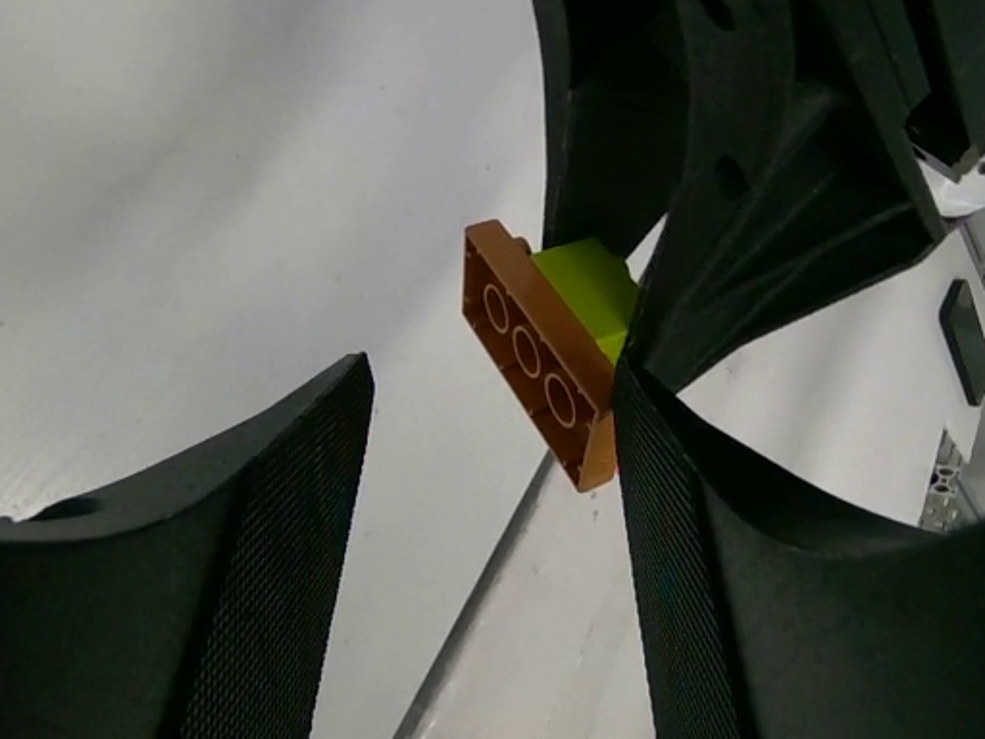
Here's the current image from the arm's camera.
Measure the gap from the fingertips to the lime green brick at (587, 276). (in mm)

39

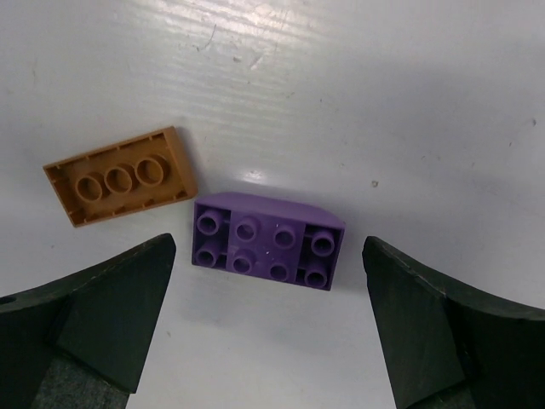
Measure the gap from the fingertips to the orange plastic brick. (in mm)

62

